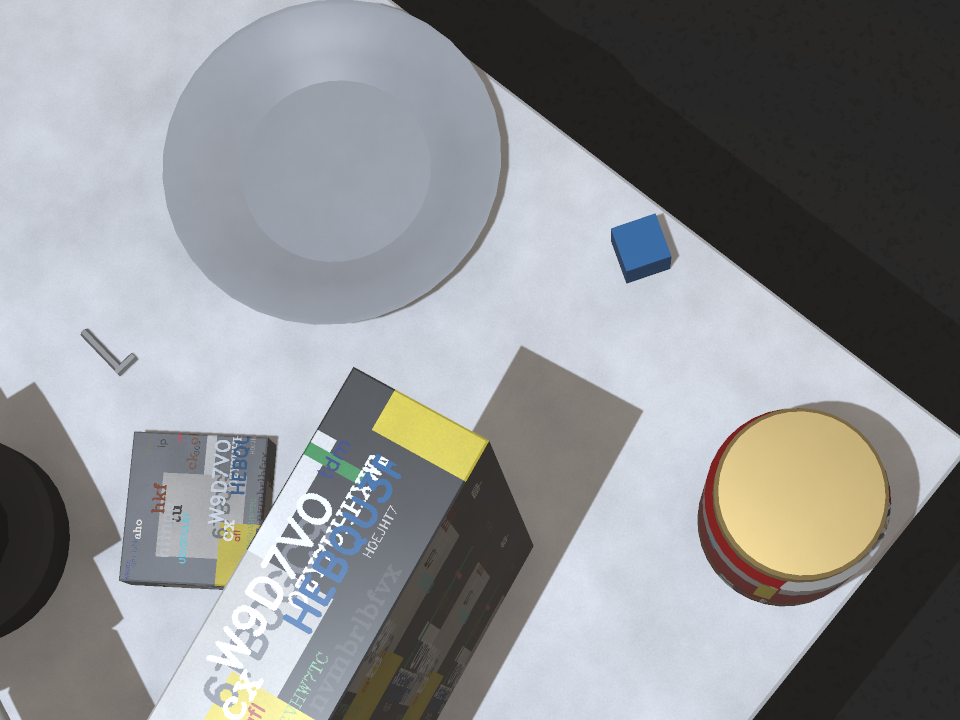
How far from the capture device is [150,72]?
1.01 metres

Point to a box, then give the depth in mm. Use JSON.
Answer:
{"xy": [193, 507], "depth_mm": 930}

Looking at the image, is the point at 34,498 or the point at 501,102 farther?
the point at 501,102

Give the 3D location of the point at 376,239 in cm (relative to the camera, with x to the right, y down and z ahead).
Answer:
(-5.7, -6.6, 97.6)

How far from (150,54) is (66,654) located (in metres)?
0.34

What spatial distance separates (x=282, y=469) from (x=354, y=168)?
17.1 centimetres

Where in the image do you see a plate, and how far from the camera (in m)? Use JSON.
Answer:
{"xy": [331, 162], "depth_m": 0.988}

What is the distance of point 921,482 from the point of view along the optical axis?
0.93 m

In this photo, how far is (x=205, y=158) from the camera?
3.231 ft

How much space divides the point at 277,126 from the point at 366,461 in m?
0.41

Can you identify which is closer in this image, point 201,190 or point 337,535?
point 337,535

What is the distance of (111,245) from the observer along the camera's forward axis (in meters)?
0.99

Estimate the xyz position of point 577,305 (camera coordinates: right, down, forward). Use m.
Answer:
(0.053, -0.029, 0.964)

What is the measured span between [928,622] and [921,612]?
0.01 metres

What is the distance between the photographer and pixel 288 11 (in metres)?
0.99

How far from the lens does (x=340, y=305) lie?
95.5cm

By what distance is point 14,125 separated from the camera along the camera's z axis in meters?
1.01

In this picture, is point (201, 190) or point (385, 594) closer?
point (385, 594)

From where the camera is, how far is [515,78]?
188.6 centimetres
